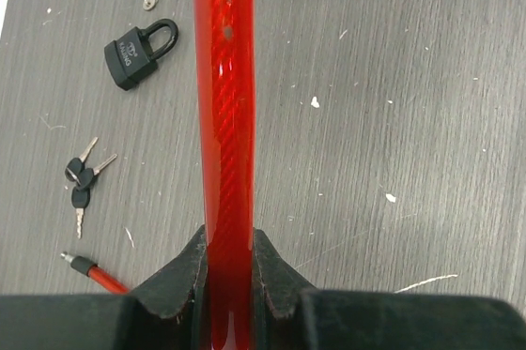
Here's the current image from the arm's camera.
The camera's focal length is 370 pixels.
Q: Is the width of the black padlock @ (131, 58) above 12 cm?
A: No.
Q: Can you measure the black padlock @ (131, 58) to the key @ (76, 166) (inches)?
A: 6 in.
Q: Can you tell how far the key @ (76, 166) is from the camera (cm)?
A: 45 cm.
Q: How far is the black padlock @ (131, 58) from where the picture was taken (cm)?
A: 40 cm.
